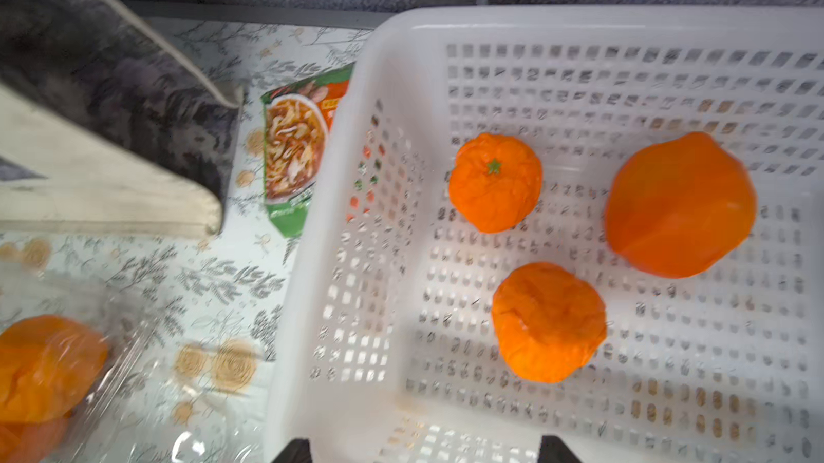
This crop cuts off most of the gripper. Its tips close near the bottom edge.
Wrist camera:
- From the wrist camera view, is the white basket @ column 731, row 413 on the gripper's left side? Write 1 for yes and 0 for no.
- 0
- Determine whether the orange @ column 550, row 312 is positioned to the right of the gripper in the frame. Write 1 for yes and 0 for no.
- 1
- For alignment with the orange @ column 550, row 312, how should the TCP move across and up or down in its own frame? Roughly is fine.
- 3 inches right / 1 inch down.
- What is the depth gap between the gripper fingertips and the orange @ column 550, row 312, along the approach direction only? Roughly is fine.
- About 4 inches.
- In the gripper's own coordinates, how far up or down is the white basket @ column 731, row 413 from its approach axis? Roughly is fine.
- 4 inches down.
